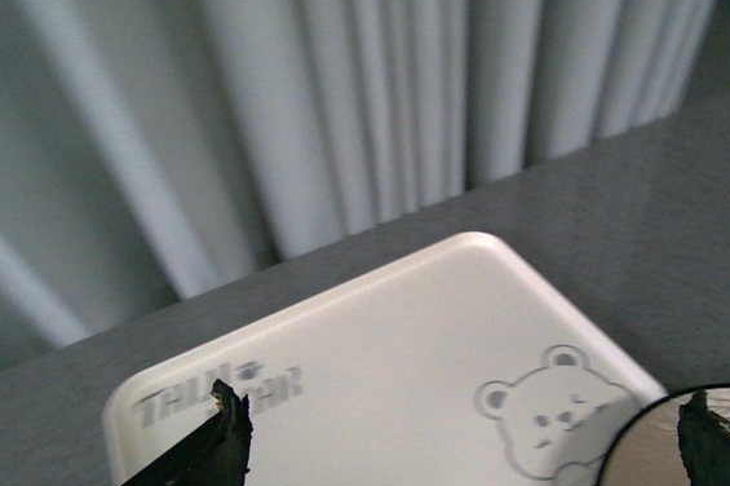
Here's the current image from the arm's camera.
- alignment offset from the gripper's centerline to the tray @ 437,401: 0.4in right and 7.8in down.
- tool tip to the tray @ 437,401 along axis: 9.7in.
